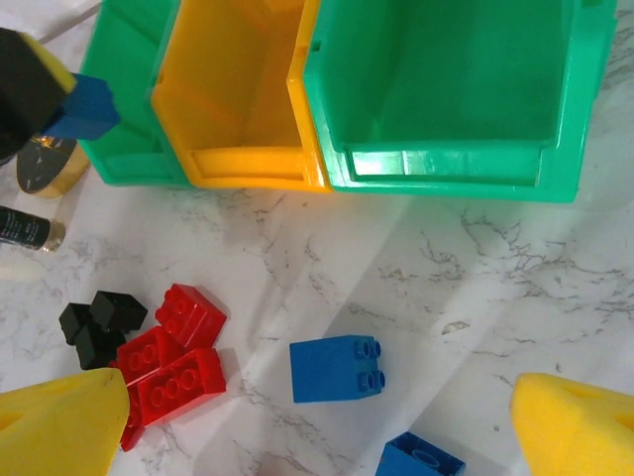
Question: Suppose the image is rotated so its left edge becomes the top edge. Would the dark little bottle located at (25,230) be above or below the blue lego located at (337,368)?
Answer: above

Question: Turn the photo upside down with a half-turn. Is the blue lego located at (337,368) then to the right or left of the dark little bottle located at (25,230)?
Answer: left

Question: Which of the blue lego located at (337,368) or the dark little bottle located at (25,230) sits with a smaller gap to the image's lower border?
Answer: the blue lego

